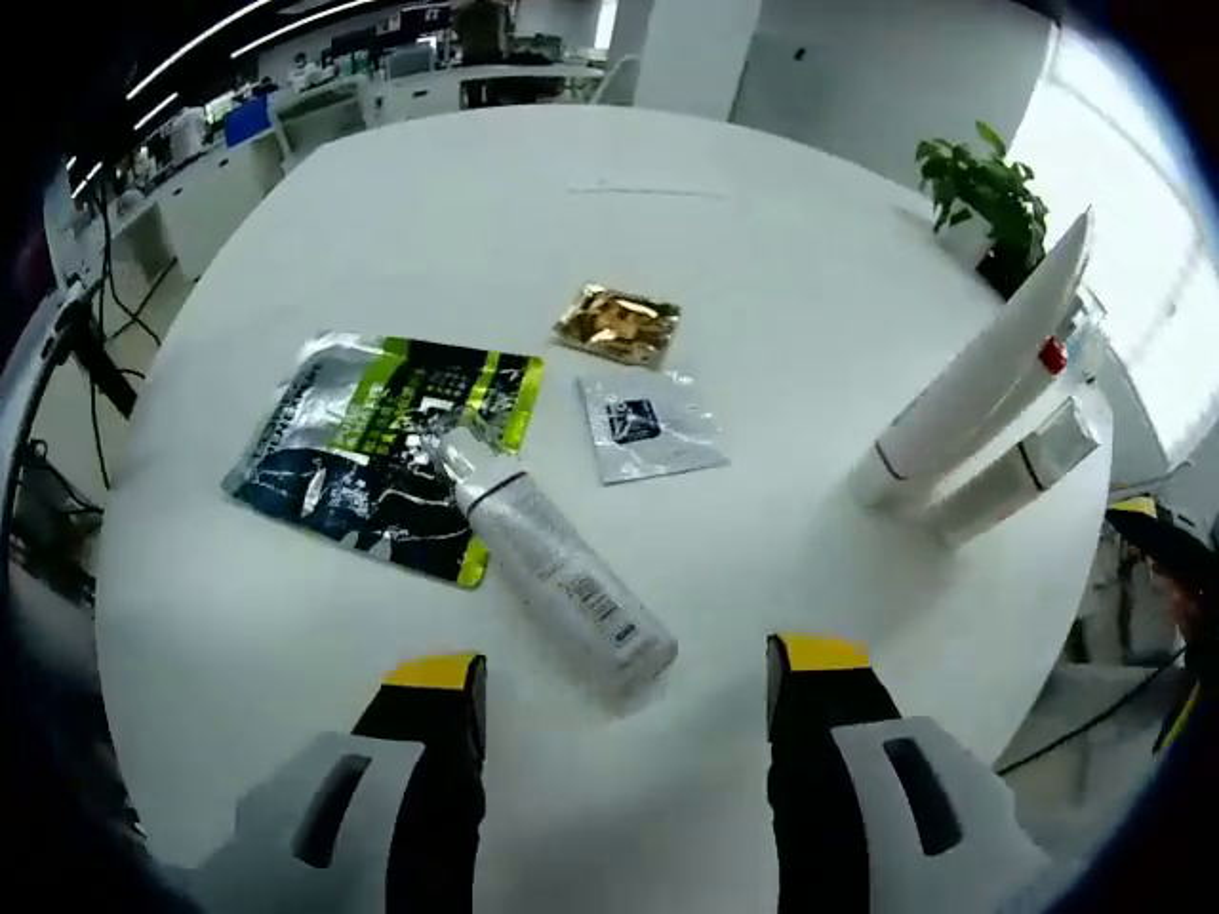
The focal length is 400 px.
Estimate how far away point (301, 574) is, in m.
0.131
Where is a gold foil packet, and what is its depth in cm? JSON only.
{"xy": [629, 328], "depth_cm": 22.8}
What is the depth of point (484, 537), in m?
0.131
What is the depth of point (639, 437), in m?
0.190
